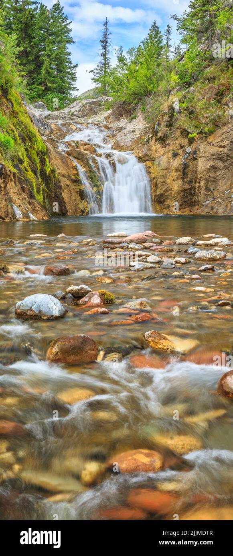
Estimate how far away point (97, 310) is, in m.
3.35
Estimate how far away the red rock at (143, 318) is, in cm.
317.6
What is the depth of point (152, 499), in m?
1.32
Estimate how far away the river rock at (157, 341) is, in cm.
262.7
